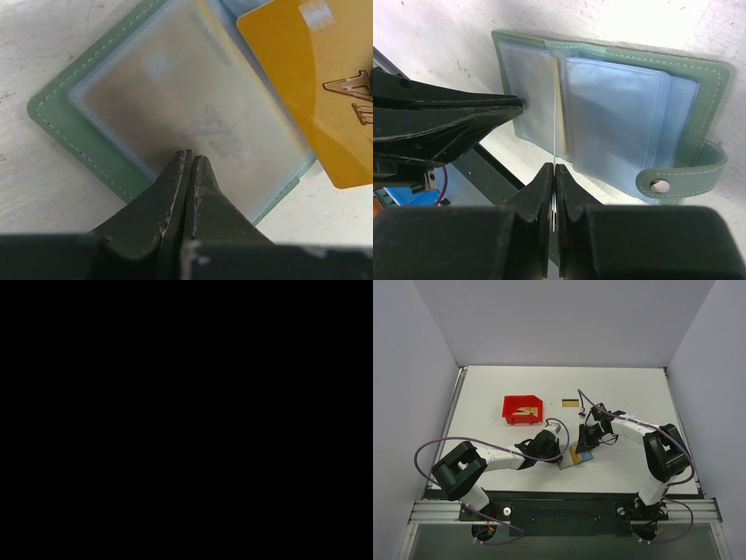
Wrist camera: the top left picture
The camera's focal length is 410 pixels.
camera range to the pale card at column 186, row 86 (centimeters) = 15.1
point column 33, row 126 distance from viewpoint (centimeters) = 13.8
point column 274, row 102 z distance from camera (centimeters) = 16.4
